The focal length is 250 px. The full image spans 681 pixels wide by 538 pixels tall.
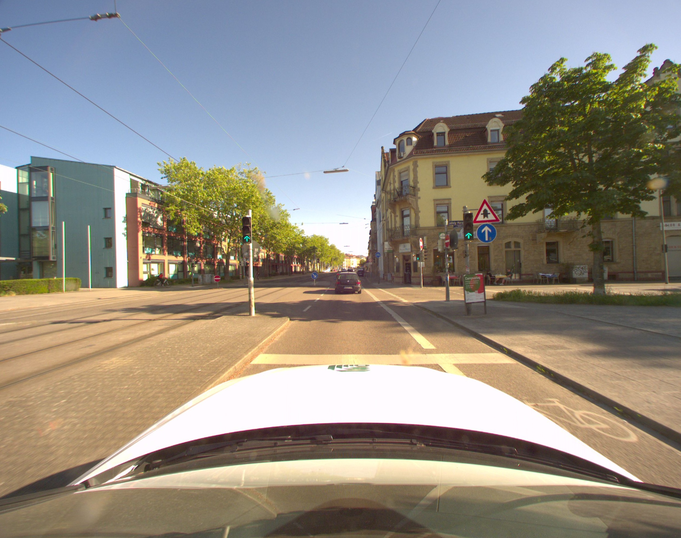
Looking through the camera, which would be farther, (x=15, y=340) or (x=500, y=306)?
(x=500, y=306)

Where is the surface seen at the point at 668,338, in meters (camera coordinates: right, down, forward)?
(6.01, 1.30, 4.74)

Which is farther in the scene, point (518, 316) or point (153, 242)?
point (153, 242)

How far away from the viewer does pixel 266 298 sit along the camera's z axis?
14075 mm

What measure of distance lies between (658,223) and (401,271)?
67.0 ft

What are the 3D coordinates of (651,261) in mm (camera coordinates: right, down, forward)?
(24567, -455, 20423)

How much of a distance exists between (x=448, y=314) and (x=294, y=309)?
5.48 metres

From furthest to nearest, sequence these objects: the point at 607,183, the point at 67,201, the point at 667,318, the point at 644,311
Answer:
the point at 67,201 > the point at 607,183 > the point at 644,311 > the point at 667,318

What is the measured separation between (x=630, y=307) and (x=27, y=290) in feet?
119

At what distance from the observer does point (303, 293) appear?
16.3 meters

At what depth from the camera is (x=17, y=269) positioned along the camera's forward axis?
31.6 metres

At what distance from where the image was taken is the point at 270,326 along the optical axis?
21.2ft

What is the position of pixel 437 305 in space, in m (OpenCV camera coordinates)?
(3.69, 1.51, 10.20)

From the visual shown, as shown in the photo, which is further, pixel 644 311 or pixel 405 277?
pixel 405 277

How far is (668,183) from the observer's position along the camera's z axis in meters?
7.47

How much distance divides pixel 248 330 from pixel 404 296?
10.4 metres

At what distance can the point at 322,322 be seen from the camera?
733 centimetres

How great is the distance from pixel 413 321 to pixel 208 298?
472 inches

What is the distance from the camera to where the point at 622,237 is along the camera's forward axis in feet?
68.2

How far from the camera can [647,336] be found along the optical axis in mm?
4929

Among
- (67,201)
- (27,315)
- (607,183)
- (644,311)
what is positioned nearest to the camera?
(644,311)

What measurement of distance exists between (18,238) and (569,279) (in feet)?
197

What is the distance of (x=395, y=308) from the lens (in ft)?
33.3
